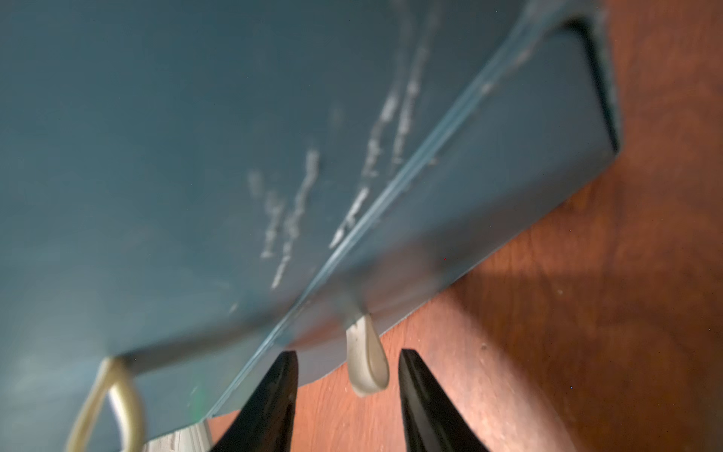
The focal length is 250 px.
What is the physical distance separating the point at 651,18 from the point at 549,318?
85 millimetres

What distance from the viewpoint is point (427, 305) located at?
0.119 meters

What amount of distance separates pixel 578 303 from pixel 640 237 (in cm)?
2.3

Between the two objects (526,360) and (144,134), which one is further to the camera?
(526,360)

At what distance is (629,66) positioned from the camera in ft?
0.239

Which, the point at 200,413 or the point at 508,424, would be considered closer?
the point at 508,424

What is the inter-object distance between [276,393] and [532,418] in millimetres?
84

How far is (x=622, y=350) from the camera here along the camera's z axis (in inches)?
2.76

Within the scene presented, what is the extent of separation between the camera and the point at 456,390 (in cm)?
10.4

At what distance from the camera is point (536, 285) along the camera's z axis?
86 millimetres

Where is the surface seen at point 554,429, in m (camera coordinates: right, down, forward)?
(0.064, 0.061, 0.080)

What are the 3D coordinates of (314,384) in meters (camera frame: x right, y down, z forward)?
(-0.028, 0.108, 0.183)

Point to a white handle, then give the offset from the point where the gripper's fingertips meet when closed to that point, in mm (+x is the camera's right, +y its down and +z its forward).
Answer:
(368, 364), offset (5, -4, -5)

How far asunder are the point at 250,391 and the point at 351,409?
0.064 metres

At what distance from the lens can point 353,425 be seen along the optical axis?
149mm

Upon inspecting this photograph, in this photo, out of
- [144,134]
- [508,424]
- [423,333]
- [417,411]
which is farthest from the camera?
[423,333]

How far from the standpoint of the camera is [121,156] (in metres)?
0.033

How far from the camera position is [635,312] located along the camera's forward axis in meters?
0.069
